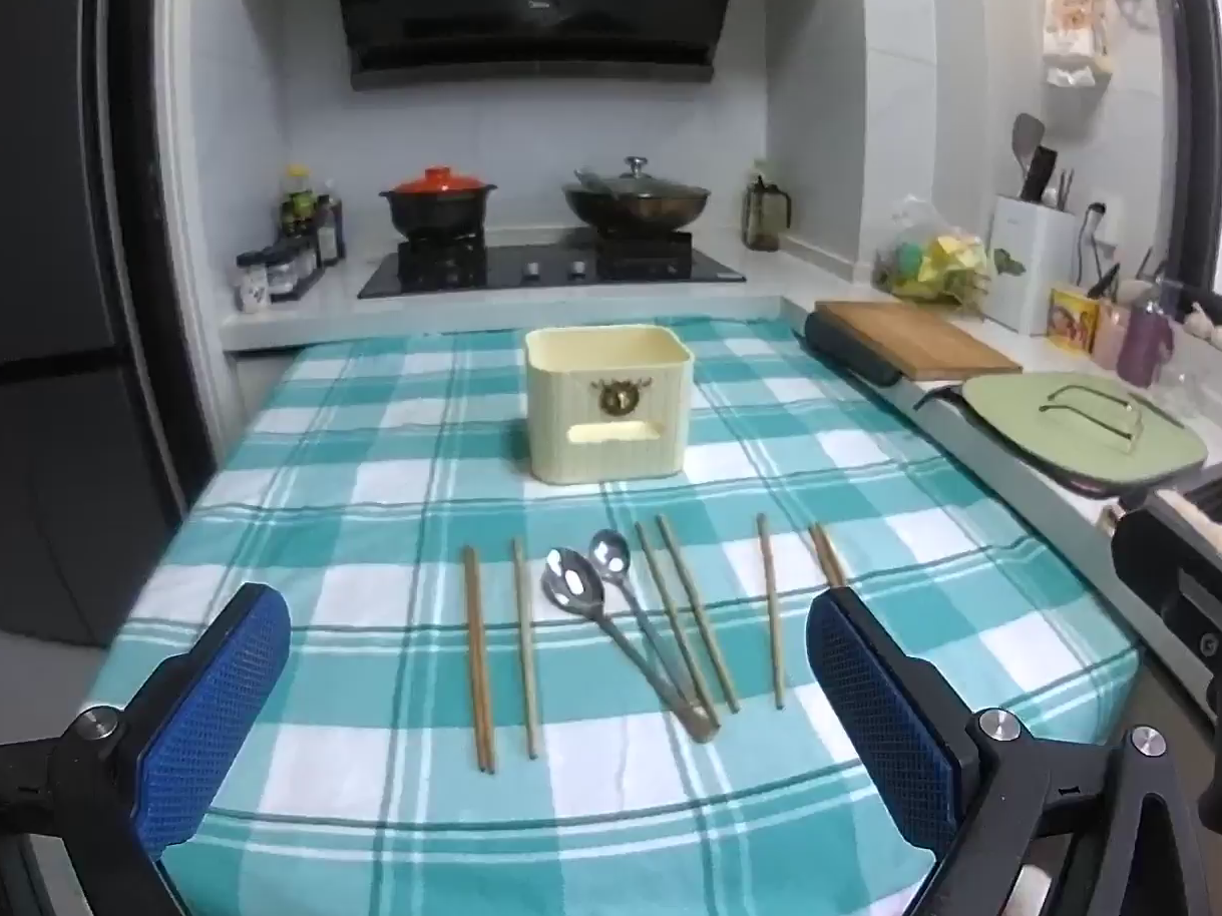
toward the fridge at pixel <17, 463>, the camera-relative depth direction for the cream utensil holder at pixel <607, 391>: farther
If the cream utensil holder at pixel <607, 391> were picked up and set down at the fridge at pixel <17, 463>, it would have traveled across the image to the left.
